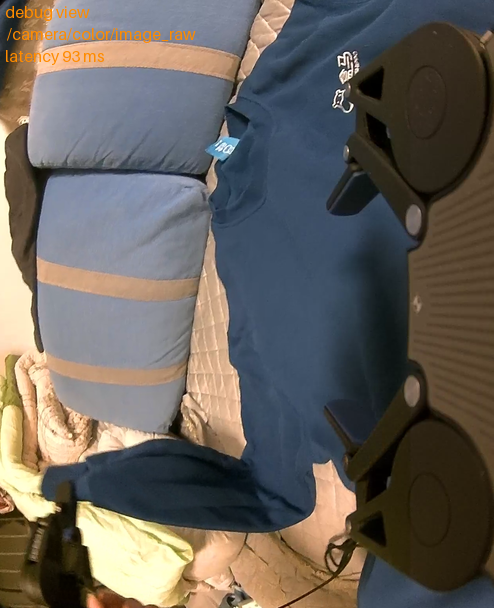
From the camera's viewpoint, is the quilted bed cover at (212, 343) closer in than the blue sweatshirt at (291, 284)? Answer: No.
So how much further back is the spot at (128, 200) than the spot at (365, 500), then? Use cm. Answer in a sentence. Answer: Relative to the spot at (365, 500), the spot at (128, 200) is further back by 33.4 centimeters.
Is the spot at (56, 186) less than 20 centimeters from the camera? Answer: No.
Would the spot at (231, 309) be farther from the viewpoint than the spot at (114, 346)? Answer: No.
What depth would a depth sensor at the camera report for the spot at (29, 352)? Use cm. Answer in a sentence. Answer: The distance from the camera to the spot at (29, 352) comes out to 77.1 centimeters.
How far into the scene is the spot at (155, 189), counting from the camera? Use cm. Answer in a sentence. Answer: In this image, the depth of the spot at (155, 189) is roughly 40.7 centimeters.
